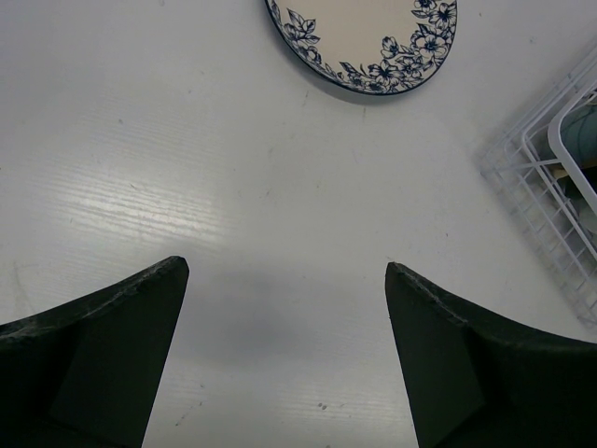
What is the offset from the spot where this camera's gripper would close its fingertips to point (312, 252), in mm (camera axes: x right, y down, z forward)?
(20, 7, 206)

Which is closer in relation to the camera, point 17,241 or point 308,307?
point 17,241

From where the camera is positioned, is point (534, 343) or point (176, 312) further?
point (176, 312)

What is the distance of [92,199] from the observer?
0.300 meters

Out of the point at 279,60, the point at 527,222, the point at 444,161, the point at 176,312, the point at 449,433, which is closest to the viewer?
the point at 449,433

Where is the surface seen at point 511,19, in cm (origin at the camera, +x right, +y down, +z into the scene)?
(26.2, -25.6, 44.5)

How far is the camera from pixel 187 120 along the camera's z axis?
32.5cm

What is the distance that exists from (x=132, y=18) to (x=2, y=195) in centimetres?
18.2

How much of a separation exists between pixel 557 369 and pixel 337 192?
320 millimetres

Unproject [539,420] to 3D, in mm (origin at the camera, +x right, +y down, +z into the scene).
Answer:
(39, 31, 58)

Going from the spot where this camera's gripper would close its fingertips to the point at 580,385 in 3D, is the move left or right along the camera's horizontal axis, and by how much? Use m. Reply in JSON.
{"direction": "right", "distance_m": 0.045}

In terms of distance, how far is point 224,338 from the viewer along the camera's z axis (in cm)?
32.7

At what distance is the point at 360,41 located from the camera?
0.377 meters

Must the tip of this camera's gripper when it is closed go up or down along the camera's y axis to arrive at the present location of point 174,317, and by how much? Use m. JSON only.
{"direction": "down", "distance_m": 0.018}

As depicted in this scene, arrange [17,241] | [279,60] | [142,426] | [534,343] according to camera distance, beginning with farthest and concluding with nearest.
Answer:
[279,60] → [17,241] → [142,426] → [534,343]

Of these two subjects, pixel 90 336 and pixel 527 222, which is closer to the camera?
pixel 90 336

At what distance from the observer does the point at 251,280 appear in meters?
0.336

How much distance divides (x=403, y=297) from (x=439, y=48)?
0.367 meters

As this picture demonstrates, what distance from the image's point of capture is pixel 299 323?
0.348 m

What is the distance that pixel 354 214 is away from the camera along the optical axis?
370 mm

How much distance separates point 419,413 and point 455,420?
0.026 m

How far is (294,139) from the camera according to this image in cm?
35.4

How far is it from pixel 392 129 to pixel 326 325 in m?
0.214

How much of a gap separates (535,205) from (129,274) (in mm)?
457

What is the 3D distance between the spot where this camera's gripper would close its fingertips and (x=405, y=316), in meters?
0.052

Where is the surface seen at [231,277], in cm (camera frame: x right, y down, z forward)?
(-6.0, 4.5, 33.1)

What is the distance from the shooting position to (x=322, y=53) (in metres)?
0.361
